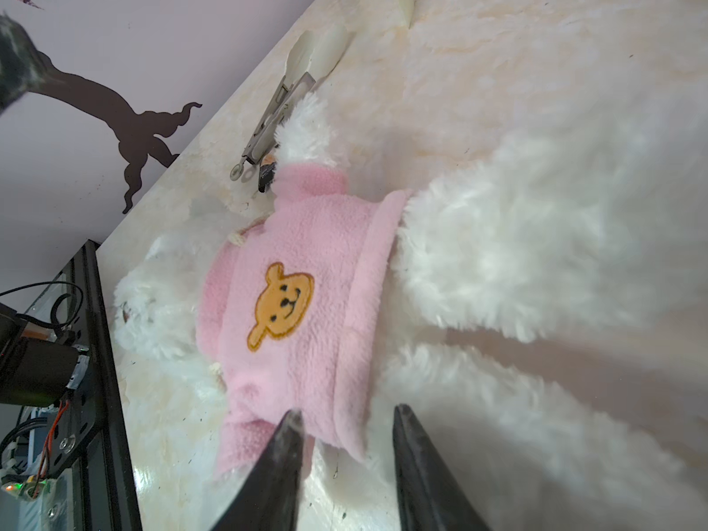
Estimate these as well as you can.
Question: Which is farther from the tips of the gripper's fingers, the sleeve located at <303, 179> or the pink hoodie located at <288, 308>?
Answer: sleeve

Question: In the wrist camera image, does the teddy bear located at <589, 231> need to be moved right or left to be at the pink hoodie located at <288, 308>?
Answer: left

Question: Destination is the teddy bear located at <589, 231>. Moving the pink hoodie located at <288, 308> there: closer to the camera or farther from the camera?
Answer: closer

